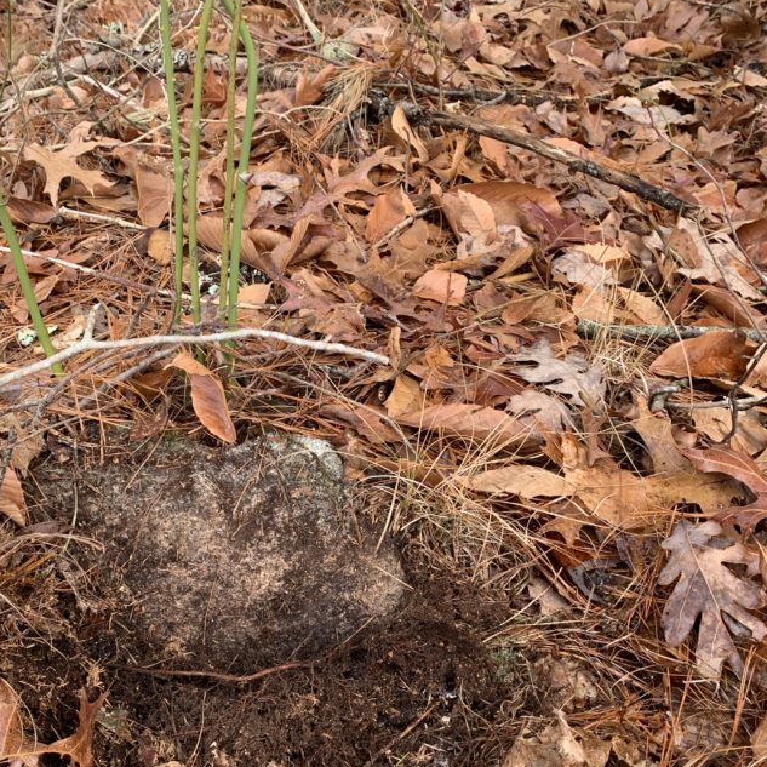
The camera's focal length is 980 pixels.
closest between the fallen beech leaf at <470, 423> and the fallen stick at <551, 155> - the fallen beech leaf
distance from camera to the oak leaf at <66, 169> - 1.000 m
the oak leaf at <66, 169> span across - 0.068 m
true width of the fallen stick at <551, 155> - 0.015 m
